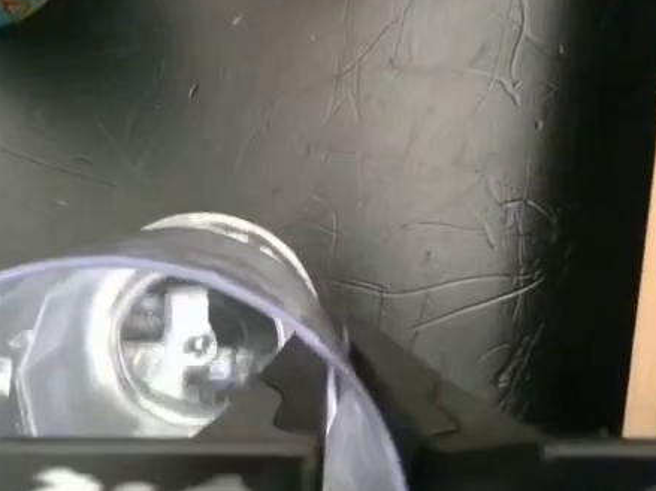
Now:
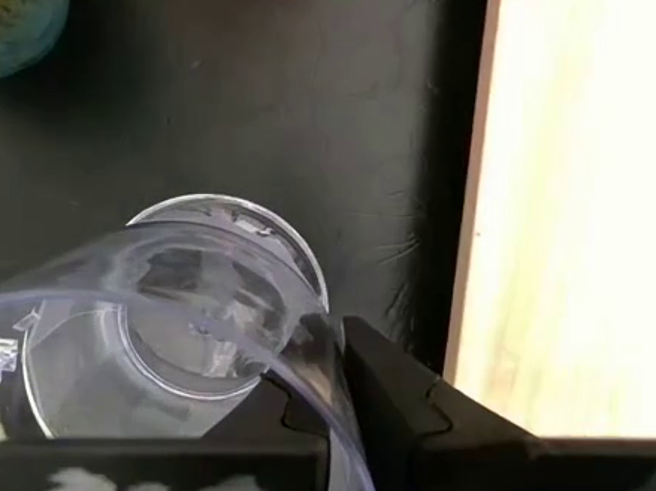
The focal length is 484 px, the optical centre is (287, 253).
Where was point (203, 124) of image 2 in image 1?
[242, 97]
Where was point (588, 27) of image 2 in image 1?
out of view
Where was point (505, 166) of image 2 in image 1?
out of view
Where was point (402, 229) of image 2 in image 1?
[521, 253]
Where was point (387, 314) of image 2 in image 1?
[497, 380]
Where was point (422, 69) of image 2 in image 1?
[552, 29]
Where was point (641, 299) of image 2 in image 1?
out of view
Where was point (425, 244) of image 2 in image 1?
[554, 276]
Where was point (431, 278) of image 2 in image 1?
[563, 328]
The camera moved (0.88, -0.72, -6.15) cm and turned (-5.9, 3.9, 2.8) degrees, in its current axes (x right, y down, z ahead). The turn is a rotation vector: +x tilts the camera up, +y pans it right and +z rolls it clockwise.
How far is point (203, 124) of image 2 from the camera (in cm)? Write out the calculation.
Match in image 1: (242, 97)
Lens distortion: small
Without the rotation = (242, 97) rotated by (5.9, -3.9, -2.8) degrees = (197, 41)
Shift in y = 41 - 124 = -83 px
Pixels from centre = 41 - 253 = -212 px
Depth = (focal length * move down - pixels from centre * move ahead) / shift = (484 * (-0.72) - (-212) * (-6.15)) / (-83) = (-348.48 - 1303.8) / (-83) = -1652.28 / (-83) = 19.9 cm
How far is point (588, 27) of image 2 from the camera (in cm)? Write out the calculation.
Match in image 1: out of view, so can't triangulate
Depth ~ 15.8 cm
